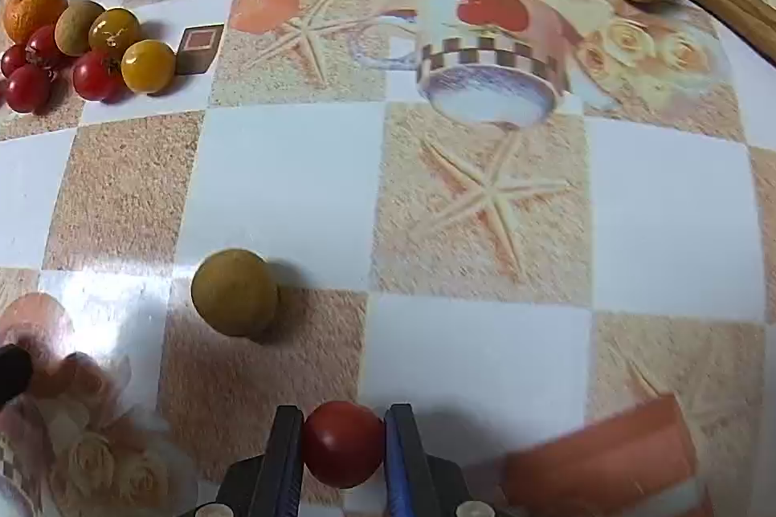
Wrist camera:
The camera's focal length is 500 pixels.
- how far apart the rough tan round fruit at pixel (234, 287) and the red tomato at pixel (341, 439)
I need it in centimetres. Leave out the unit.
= 5
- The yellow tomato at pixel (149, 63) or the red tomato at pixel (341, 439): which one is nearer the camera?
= red tomato
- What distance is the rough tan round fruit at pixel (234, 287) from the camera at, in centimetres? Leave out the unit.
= 13
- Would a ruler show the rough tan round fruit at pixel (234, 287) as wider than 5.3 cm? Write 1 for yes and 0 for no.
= 0
